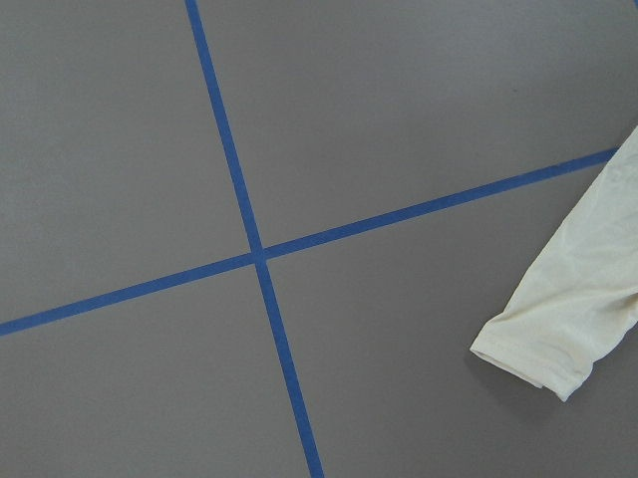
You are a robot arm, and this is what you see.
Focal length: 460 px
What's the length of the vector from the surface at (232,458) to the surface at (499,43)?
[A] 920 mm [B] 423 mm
B
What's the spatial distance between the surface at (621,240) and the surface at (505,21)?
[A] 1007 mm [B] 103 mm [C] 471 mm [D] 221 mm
D
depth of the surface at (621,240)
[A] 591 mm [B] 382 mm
B
